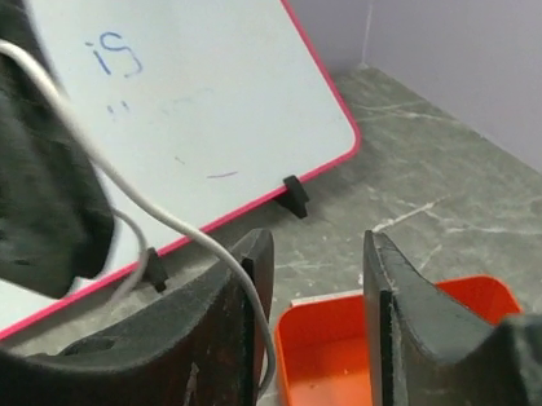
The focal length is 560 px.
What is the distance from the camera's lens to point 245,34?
57.7 centimetres

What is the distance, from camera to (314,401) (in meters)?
0.421

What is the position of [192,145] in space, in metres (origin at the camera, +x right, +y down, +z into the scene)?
(-0.072, -0.055, 0.538)

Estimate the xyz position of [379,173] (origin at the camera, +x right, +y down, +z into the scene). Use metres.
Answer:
(0.124, -0.033, 0.625)

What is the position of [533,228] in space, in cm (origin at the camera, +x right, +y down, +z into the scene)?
(27.0, 2.6, 54.9)

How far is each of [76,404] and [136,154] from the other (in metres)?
0.488

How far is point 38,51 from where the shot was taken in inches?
3.86

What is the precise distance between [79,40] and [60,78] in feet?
0.134

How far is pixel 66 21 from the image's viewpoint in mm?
530

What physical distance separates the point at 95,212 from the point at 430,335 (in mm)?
57

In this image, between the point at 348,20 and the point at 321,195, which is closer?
the point at 321,195

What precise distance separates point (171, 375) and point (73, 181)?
0.141 ft

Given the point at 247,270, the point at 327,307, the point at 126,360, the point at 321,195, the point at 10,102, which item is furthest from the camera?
the point at 321,195

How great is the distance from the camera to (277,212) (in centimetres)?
58.0

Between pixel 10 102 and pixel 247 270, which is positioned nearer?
pixel 10 102

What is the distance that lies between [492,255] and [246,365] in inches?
18.52

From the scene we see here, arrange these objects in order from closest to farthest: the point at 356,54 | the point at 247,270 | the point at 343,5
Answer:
the point at 247,270 → the point at 343,5 → the point at 356,54

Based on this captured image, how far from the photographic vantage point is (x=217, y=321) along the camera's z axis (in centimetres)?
9.0

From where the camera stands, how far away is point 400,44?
30.00 inches

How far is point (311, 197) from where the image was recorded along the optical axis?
0.598m

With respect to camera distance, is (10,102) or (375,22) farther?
(375,22)

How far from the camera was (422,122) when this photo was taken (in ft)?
2.309
